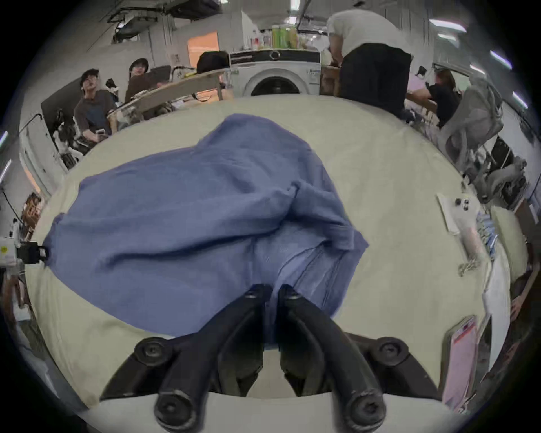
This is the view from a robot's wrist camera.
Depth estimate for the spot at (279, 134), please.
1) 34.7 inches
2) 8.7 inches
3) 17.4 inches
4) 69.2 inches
2)
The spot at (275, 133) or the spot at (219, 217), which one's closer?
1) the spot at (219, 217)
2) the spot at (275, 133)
1)
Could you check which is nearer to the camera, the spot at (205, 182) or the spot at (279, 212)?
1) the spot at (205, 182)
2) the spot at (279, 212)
2)
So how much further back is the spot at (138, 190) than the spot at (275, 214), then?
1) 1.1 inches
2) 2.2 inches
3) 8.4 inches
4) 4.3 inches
2)
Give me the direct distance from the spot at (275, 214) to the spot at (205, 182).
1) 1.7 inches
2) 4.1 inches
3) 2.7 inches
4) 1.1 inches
2)
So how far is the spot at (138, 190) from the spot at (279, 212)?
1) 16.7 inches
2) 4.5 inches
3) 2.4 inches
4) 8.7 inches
4)
